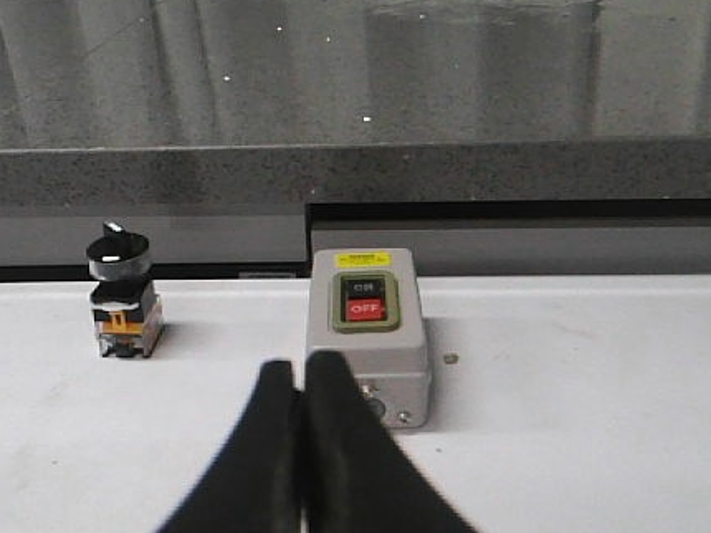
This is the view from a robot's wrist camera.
From where the picture was taken, point column 642, row 143 is about 486 millimetres away.
The z-distance from the camera to point column 506, row 126 is 515 millimetres.
In the depth comparison of point column 144, row 265 and point column 316, row 123, the closer one is point column 144, row 265.
Measured from the camera, point column 572, row 330 sits behind point column 524, row 424 by 72 millimetres.
The distance separating point column 572, row 330 and point column 506, row 126 is roughly 131 millimetres.
Point column 162, row 280 has a depth from the camera of 544 millimetres.
The actual distance between point column 144, row 265 and point column 162, row 280 is close to 96 millimetres.
